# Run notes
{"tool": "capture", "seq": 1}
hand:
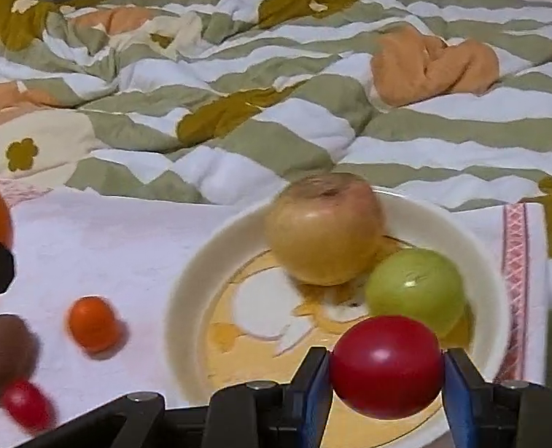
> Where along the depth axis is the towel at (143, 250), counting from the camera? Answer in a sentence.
From the look of it, the towel at (143, 250) is 418 mm from the camera.
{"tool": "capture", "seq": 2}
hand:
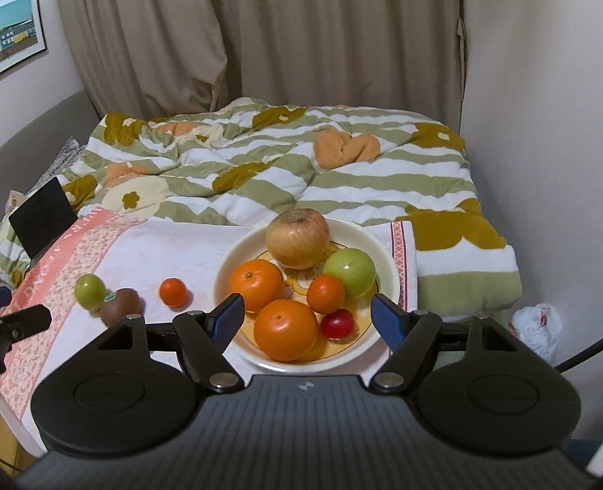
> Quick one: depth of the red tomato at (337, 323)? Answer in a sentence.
The red tomato at (337, 323) has a depth from the camera of 256 mm.
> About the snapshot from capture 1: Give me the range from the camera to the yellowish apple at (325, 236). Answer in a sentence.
The yellowish apple at (325, 236) appears at a camera distance of 312 mm.
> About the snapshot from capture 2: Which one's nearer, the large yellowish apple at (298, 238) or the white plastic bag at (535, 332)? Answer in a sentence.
Of the large yellowish apple at (298, 238) and the white plastic bag at (535, 332), the lower depth value goes to the large yellowish apple.
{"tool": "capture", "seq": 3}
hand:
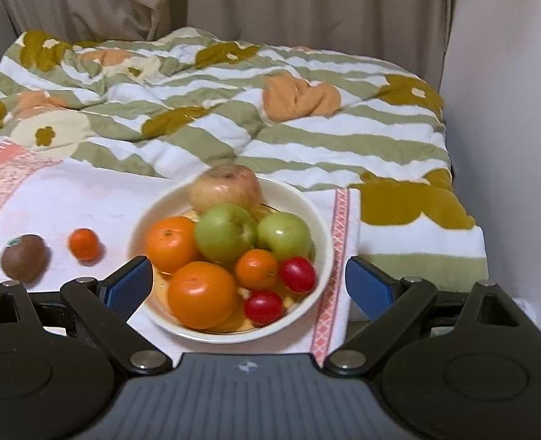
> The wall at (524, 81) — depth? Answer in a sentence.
The distance between the camera and the wall at (524, 81) comes out to 578 mm.
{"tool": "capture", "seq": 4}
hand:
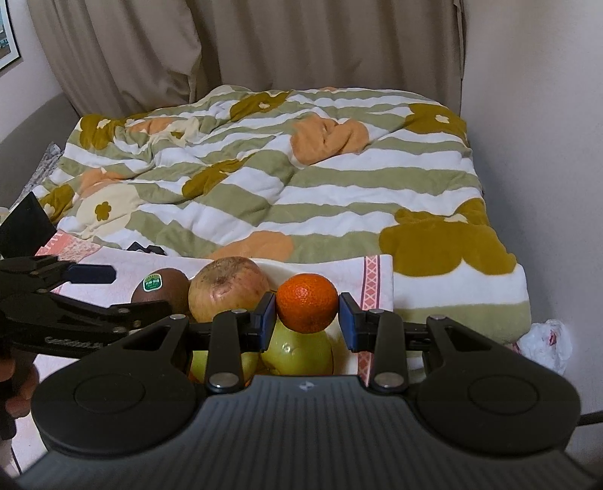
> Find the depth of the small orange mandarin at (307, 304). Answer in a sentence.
The scene depth at the small orange mandarin at (307, 304) is 132 mm.
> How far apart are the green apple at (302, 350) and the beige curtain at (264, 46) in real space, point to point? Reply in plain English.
Straight-line distance, the green apple at (302, 350) to the beige curtain at (264, 46): 1307 mm.
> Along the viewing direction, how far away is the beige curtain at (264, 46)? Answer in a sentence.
Along the camera's viewing axis, the beige curtain at (264, 46) is 1078 mm out.
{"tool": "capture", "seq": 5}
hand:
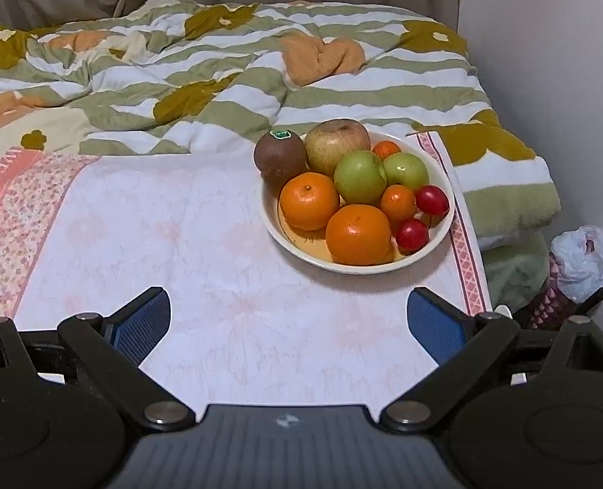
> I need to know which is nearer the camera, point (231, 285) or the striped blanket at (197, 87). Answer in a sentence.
Looking at point (231, 285) and the striped blanket at (197, 87), the camera sits closer to point (231, 285).
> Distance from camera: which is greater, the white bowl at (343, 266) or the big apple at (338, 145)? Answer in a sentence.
Measured from the camera, the farther of the white bowl at (343, 266) and the big apple at (338, 145) is the big apple.
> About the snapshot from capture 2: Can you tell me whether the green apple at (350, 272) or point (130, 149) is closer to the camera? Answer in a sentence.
Of the green apple at (350, 272) and point (130, 149), nearest the camera position is the green apple at (350, 272).
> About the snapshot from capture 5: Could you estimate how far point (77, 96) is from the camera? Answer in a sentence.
The range from the camera to point (77, 96) is 946 mm.
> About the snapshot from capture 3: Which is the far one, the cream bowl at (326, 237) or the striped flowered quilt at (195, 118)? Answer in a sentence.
When the cream bowl at (326, 237) and the striped flowered quilt at (195, 118) are compared by camera distance, the farther is the striped flowered quilt.
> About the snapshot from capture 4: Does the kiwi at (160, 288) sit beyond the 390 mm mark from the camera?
no
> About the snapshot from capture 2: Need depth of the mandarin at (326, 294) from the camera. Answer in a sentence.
From the lens, the mandarin at (326, 294) is about 252 mm away.
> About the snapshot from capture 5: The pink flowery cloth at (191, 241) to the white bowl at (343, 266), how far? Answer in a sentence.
Taking depth into account, the pink flowery cloth at (191, 241) and the white bowl at (343, 266) are 165 mm apart.
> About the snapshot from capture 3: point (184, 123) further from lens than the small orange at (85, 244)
yes
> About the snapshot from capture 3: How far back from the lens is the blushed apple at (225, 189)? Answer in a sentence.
The camera is separated from the blushed apple at (225, 189) by 327 mm.
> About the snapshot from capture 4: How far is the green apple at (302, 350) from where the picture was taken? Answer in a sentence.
Along the camera's viewing axis, the green apple at (302, 350) is 191 mm out.
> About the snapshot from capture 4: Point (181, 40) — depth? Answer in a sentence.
Point (181, 40) lies at roughly 940 mm from the camera.
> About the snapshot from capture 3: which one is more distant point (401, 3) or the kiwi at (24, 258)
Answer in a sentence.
Of point (401, 3) and the kiwi at (24, 258), the one farther from the camera is point (401, 3).
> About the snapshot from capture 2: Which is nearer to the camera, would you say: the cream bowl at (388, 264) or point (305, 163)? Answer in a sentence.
Looking at the cream bowl at (388, 264) and point (305, 163), the camera sits closer to the cream bowl at (388, 264).
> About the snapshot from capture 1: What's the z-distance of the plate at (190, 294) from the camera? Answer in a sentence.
The plate at (190, 294) has a depth from the camera of 344 mm.
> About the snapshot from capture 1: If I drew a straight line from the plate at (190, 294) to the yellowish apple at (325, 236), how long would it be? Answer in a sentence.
The segment joining the plate at (190, 294) and the yellowish apple at (325, 236) has a length of 97 mm.
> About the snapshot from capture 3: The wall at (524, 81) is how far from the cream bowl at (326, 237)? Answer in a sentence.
As the crow flies, the cream bowl at (326, 237) to the wall at (524, 81) is 677 mm.
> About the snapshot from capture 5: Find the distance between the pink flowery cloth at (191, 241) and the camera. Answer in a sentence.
The pink flowery cloth at (191, 241) lies at roughly 422 mm from the camera.
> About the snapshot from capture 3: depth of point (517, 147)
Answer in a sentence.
Point (517, 147) lies at roughly 636 mm from the camera.
